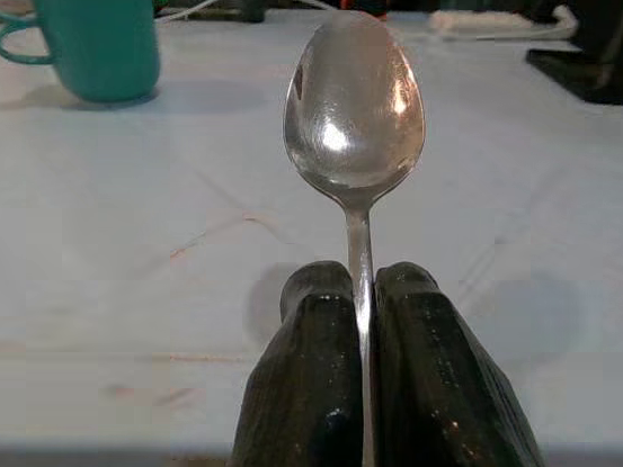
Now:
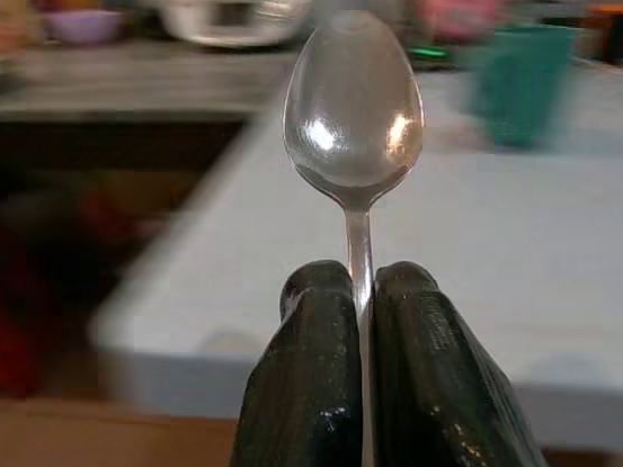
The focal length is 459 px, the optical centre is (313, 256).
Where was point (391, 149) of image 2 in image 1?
moved
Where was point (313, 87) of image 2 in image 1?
moved
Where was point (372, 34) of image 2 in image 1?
moved
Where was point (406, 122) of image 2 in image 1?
moved
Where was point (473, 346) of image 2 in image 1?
on the gripper
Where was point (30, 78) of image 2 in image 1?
out of view
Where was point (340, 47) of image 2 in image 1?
moved
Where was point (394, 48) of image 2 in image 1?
moved
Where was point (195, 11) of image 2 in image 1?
out of view
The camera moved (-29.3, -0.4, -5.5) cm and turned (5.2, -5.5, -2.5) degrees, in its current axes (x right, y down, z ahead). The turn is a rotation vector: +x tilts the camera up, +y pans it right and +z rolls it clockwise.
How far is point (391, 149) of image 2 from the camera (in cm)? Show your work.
Match in image 1: it moved, so can't triangulate
Depth ≈ 12.0 cm
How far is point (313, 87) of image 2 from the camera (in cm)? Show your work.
Match in image 1: it moved, so can't triangulate
Depth ≈ 12.6 cm
